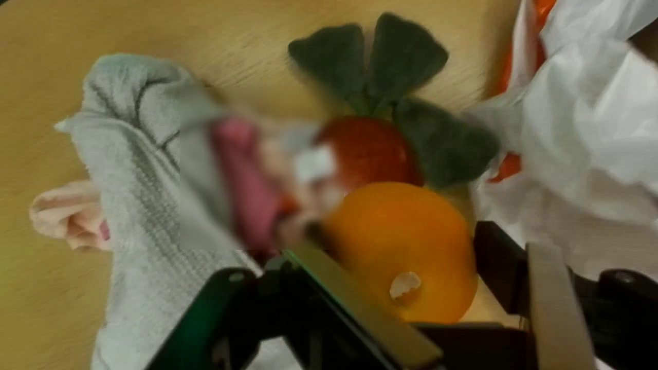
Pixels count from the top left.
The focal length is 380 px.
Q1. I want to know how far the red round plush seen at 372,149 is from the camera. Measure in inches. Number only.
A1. 8.6

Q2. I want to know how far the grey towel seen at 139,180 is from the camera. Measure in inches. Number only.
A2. 9.8

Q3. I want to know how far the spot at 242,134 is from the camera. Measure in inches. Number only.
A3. 11.2

